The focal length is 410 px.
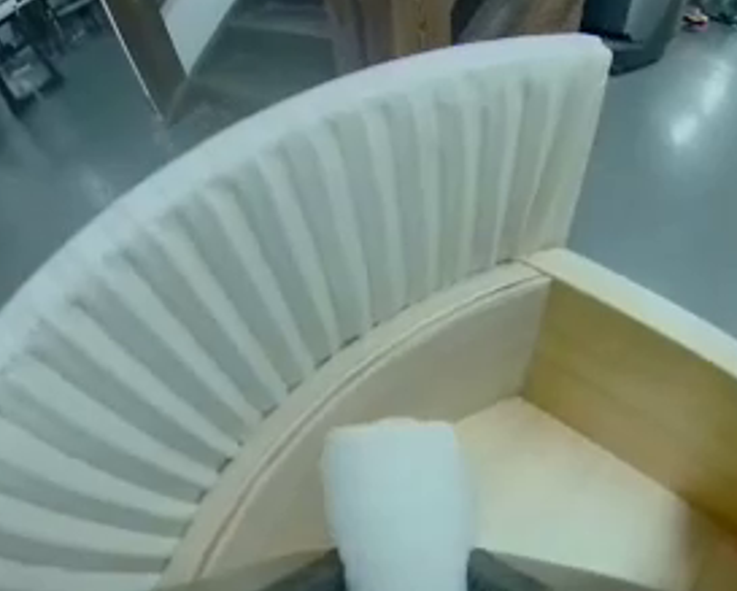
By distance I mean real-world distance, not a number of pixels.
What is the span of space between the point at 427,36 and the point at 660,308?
2.265ft

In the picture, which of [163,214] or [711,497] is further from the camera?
[711,497]

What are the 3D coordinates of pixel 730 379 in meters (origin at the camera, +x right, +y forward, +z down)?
(0.116, 0.101, 0.024)

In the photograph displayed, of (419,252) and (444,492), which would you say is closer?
(444,492)

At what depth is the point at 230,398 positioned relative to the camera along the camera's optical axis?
107 mm

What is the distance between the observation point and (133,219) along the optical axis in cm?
7.4

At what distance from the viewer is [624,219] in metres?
0.951

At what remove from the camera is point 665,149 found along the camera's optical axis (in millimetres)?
1119

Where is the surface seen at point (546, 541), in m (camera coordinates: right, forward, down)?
(0.085, 0.162, 0.117)

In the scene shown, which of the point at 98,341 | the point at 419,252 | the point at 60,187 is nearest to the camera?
the point at 98,341

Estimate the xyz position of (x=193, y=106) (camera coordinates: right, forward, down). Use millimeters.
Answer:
(-755, 1667, -822)

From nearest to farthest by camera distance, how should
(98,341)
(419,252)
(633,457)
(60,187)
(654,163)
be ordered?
(98,341), (419,252), (633,457), (654,163), (60,187)

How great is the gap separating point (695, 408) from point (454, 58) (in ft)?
0.466

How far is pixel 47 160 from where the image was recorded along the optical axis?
179.9 cm

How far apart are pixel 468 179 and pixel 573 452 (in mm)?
156

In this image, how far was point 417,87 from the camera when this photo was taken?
9.0 cm

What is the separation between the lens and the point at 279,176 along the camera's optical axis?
0.086 m

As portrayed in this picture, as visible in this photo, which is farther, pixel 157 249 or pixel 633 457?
pixel 633 457

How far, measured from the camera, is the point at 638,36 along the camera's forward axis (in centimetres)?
133.2

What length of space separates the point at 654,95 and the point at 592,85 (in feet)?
5.856

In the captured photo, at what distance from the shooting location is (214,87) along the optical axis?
5.397ft

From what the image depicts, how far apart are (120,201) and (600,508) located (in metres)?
0.223
